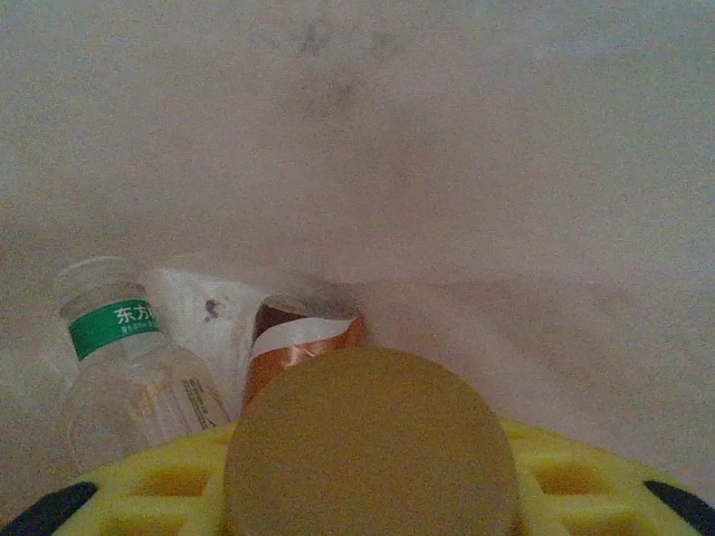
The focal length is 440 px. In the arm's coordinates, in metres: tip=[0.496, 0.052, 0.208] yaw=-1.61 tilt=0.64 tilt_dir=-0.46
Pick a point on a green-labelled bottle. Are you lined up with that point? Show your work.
Green-labelled bottle: pixel (117, 357)
Spot straight below the gripper: (365, 434)
Error right in the image ≈ -0.079 m
Error up in the image ≈ 0.008 m
Image right, in the arm's axes = (cos(yaw), sin(yaw)) = (cos(-1.61), sin(-1.61)) = (-0.039, -0.999)
Image up, in the arm's axes = (-sin(yaw), cos(yaw)) = (0.999, -0.039)
Move = error right × image right + error up × image up = -0.079 × (-0.039, -0.999) + 0.008 × (0.999, -0.039) = (0.011, 0.079) m
Target = tip + move = (0.496, 0.052) + (0.011, 0.079) = (0.507, 0.131) m
Distance to move = √(0.011² + 0.079²) = 0.080 m
Lined up (within 0.02 m)? 0.080 ≥ 0.02, so no
